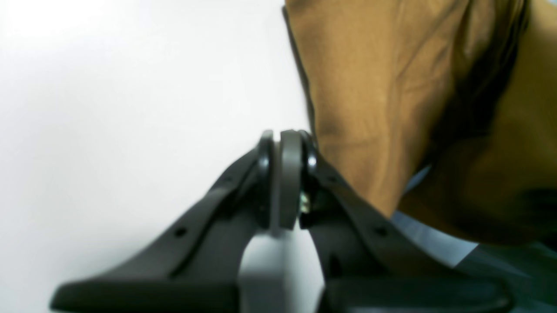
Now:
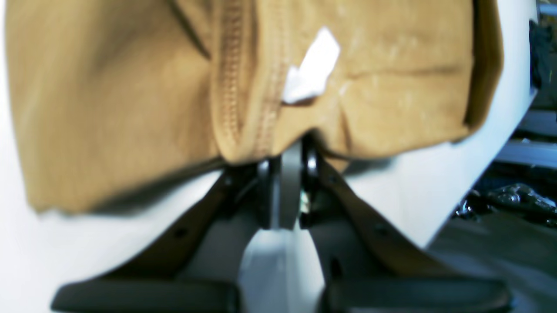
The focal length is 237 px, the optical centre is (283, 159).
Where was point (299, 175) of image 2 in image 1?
moved
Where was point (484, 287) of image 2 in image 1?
on the gripper
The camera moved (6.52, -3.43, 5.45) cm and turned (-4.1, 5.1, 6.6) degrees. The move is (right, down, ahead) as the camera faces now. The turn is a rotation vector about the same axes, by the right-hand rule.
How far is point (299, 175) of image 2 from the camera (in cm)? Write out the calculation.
Same point in image 1: it moved, so can't triangulate
Estimated depth ~ 9.8 cm
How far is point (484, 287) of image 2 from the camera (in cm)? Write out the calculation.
Same point in image 1: it moves with the camera, so can't triangulate
Estimated depth ~ 4.0 cm
